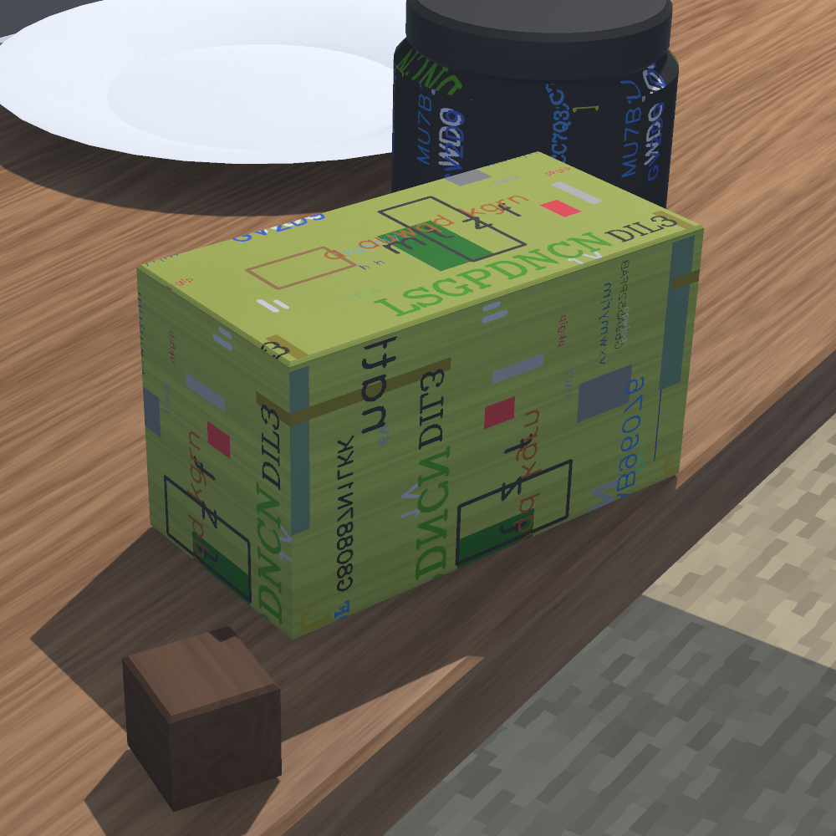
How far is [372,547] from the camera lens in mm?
458

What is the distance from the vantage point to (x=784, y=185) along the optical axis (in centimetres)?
70.8

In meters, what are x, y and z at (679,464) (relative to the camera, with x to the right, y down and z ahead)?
(0.071, 0.013, 0.523)

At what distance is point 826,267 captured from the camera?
2.118 ft

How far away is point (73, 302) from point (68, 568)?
15.2 centimetres

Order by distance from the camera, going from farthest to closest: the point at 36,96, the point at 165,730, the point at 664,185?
the point at 36,96
the point at 664,185
the point at 165,730

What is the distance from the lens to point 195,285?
45.0cm

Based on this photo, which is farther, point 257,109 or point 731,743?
point 731,743

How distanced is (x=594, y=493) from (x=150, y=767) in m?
0.151

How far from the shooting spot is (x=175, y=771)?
39.5 cm

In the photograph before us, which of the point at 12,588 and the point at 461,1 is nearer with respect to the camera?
the point at 12,588

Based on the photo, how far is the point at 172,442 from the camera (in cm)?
47.2

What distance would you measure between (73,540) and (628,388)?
0.481 ft

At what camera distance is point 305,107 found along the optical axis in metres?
0.756

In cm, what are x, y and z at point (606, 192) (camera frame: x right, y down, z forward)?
(4.9, -5.9, 50.5)

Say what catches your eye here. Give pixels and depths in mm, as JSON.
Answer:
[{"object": "cube", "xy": [202, 717], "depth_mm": 392}, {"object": "plate", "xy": [211, 78], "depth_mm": 783}]

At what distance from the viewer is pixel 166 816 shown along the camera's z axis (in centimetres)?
40.0

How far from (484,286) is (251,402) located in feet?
0.206
